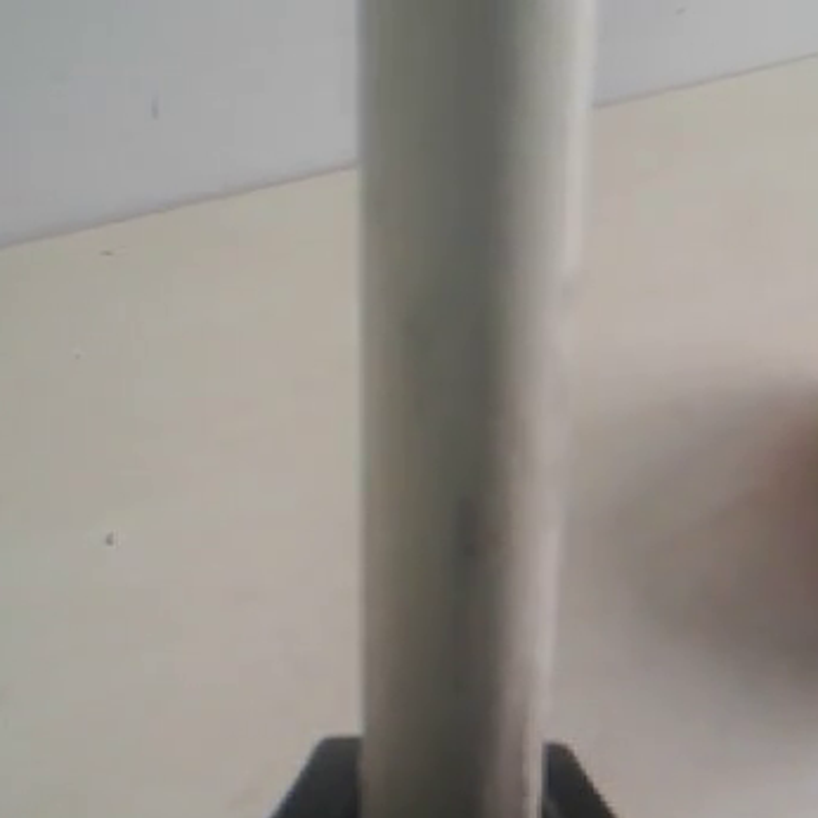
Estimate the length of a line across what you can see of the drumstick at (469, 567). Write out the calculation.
Real size: about 1.3 cm
Edge pixels: (365, 567), (554, 567)
Size in the image = 554 - 365 = 189 px
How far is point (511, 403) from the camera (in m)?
0.071
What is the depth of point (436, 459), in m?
0.072
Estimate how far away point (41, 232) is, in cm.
41.3
